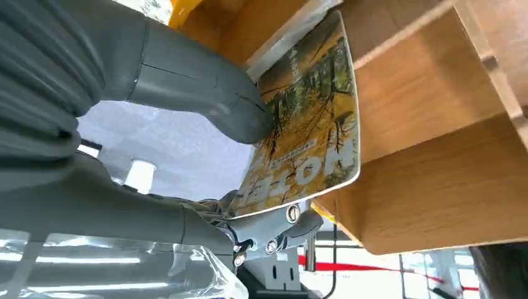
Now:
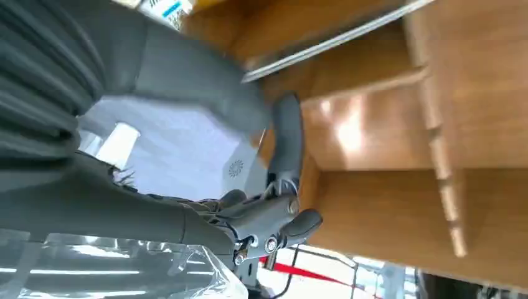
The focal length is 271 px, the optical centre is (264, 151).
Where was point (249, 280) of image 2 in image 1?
[293, 285]
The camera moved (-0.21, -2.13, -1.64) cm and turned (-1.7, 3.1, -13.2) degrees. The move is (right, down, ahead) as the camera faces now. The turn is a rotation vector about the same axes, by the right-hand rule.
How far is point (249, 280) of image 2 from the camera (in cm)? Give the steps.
Same point in image 1: (293, 285)
Lens distortion: small
With the camera's turn undone = (293, 285) rotated by (1.7, -3.1, 13.2) degrees = (248, 276)
Disparity in y = 276 − 280 = -4 px, too small to triangulate
Estimated depth ≈ 111.2 cm
